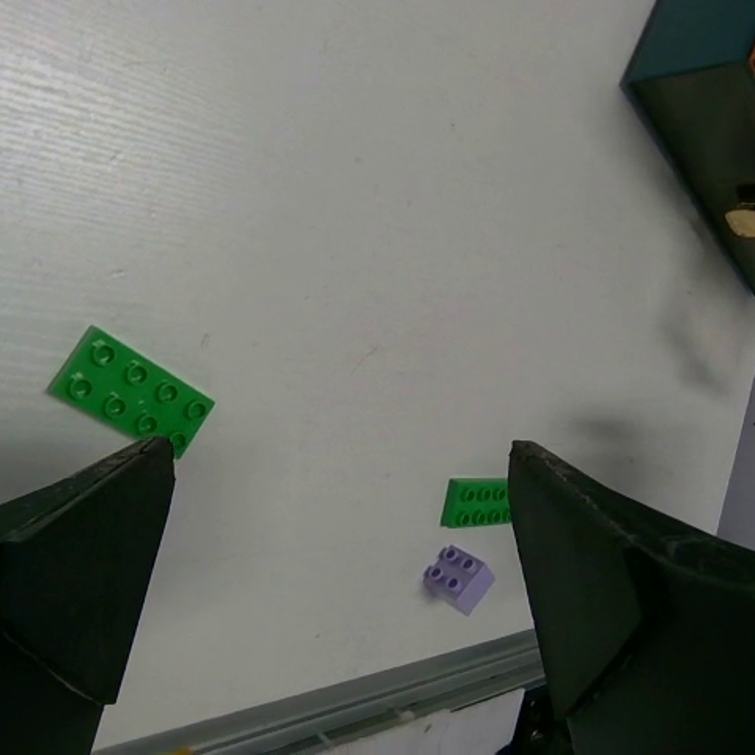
Would a depth camera at this viewpoint give the lavender brick at (460, 578) a lesser depth reading than the green plate brick at (107, 381)? Answer: no
If the lavender brick at (460, 578) got shoved toward the green plate brick at (107, 381), would it move to the right from the camera's view? Answer: no
If you subtract the horizontal image position of the lavender brick at (460, 578) from that of the green plate brick at (107, 381), measured from the left edge, is the result positive? Answer: no
Judging sizes from this photo as if everything were the same distance away, would you underestimate or overestimate the size of the green plate brick at (107, 381) relative to the lavender brick at (460, 578)? Answer: overestimate
